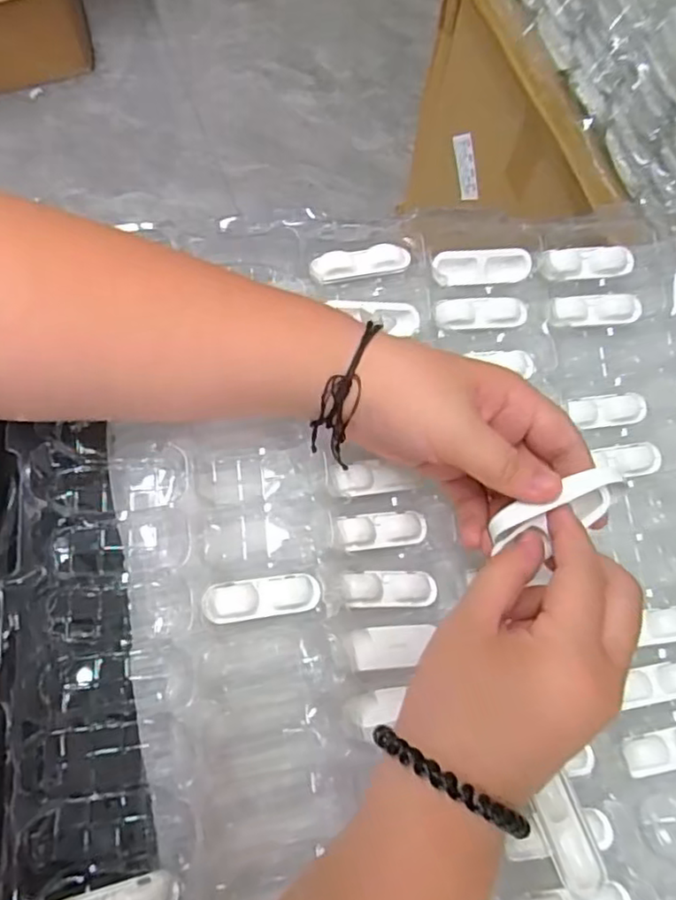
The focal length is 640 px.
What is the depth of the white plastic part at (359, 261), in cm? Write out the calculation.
Edge pixels: (309, 270), (411, 256)
True size ~ 6.4 cm
Apparent size = sqrt((411 - 309)**2 + (270 - 256)**2) = 103 px
Depth = focal length * true size / apparent size = 640 * 6.4 / 103 = 39.8 cm
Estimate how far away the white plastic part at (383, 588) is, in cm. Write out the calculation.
Edge pixels: (341, 589), (437, 589)
True size ~ 5.5 cm
Apparent size = 437 - 341 = 96 px
Depth = focal length * true size / apparent size = 640 * 5.5 / 96 = 36.7 cm
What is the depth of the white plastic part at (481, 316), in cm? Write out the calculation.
Edge pixels: (434, 315), (528, 312)
True size ~ 6.0 cm
Apparent size = sqrt((528 - 434)**2 + (315 - 312)**2) = 94 px
Depth = focal length * true size / apparent size = 640 * 6.0 / 94 = 40.9 cm
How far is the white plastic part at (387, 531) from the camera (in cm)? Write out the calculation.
Edge pixels: (336, 535), (426, 526)
True size ~ 5.3 cm
Apparent size = sqrt((426 - 336)**2 + (535 - 526)**2) = 90 px
Depth = focal length * true size / apparent size = 640 * 5.3 / 90 = 37.7 cm
